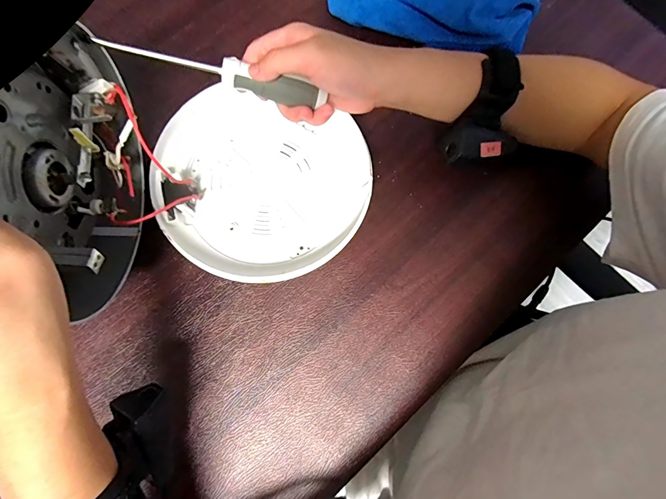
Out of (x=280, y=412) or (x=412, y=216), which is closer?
(x=280, y=412)

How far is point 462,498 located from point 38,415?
0.254 m

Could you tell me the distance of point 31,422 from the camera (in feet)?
0.543

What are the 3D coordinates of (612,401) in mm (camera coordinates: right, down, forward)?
(153, 84, 191)

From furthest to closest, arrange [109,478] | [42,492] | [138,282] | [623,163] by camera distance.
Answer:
[138,282]
[623,163]
[109,478]
[42,492]

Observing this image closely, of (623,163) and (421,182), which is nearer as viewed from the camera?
(623,163)

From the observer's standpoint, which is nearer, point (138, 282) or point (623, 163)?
point (623, 163)

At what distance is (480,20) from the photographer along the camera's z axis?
36.4 cm

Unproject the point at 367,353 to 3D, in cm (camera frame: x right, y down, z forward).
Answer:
(3.2, 9.8, 32.9)

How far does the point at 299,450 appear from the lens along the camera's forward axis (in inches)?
12.19

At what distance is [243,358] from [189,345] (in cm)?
5.3

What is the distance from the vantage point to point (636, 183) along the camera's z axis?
28.4 centimetres

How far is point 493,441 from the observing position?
0.253m

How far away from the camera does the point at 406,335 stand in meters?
0.332

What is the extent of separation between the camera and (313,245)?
0.347 metres

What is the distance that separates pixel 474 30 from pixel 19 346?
0.455 m

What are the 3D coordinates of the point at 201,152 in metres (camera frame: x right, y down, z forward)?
(-0.137, -0.101, 0.362)

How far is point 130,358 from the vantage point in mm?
323

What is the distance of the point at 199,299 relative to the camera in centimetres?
33.5

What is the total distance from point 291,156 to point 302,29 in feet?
0.374

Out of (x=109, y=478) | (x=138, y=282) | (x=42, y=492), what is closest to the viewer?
(x=42, y=492)

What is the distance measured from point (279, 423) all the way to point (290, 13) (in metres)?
0.448

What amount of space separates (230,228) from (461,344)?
0.823ft
